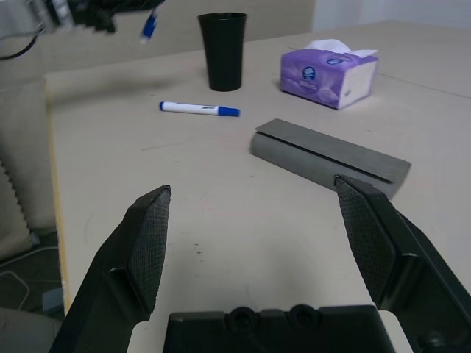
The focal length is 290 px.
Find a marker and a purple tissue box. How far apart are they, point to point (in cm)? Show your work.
Marker: pixel (218, 110), depth ≈ 43.6 cm
Purple tissue box: pixel (334, 80), depth ≈ 42.4 cm
Offset across the image ≈ 17.6 cm
Depth offset = 43.6 - 42.4 = 1.2 cm
Total distance = √(offset across the image² + depth offset²) = √(17.6² + 1.2²) = 17.6 cm
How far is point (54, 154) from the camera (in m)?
0.369
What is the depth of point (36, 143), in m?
1.079
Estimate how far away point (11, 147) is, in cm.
105.2
